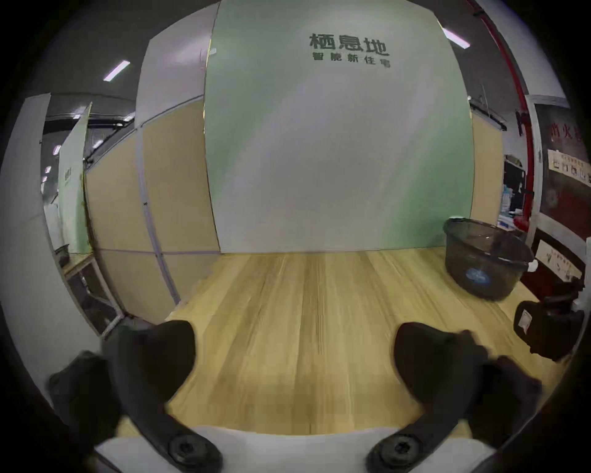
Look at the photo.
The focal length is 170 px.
Give the depth of point (410, 117) relative to the camera.
17.9 inches
distance camera point (407, 136)
19.1 inches
In the actual world, point (233, 268) is how far from point (333, 166)?
19.5 inches
Looking at this photo, what's the depth of point (356, 141)?
20.4 inches
What's the camera's distance to point (333, 166)?
21.9 inches
Point (233, 268) is how far from the camera?
23.3 inches
What's the camera's distance to point (160, 146)?
21.7 inches
